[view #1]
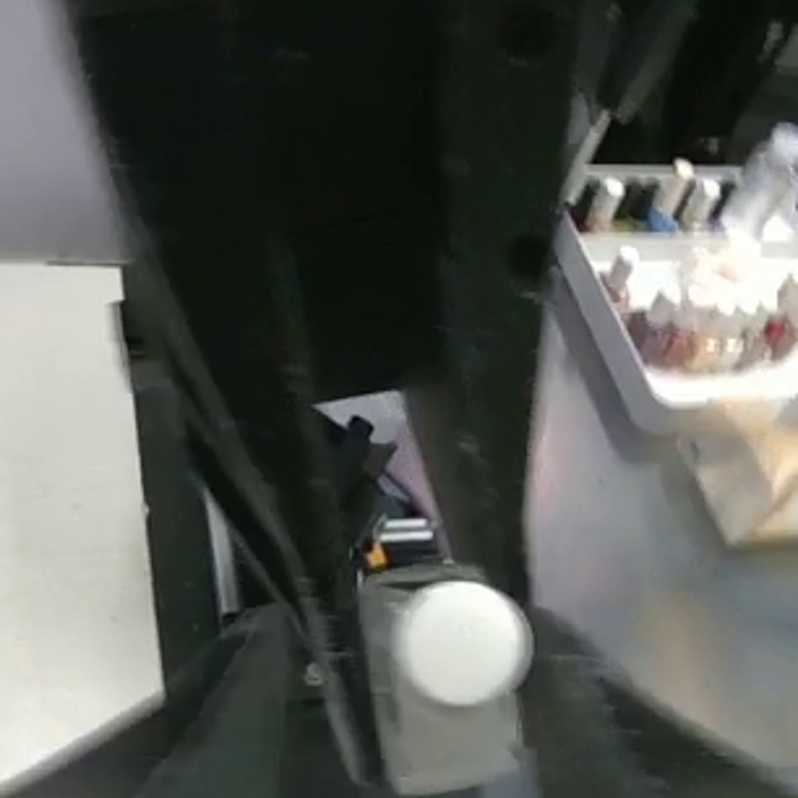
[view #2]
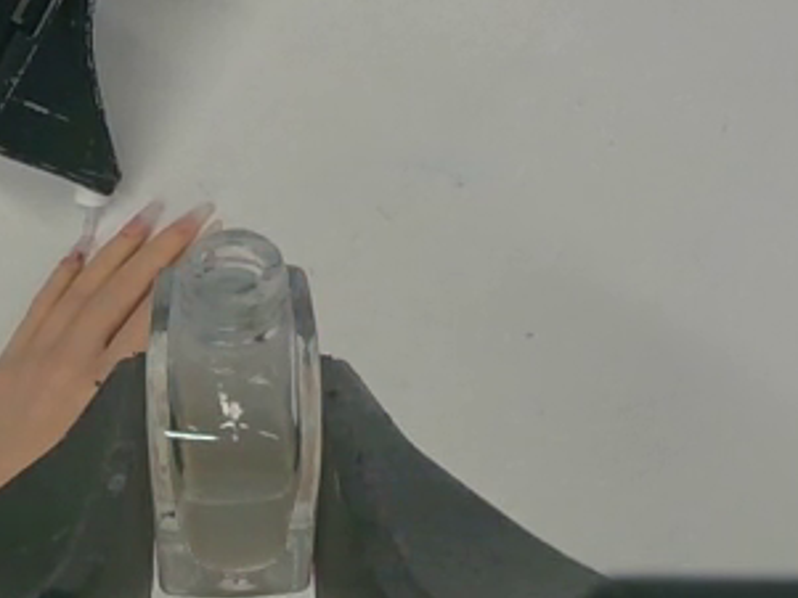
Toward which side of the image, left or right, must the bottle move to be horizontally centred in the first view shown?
left
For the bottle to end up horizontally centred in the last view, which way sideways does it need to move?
right
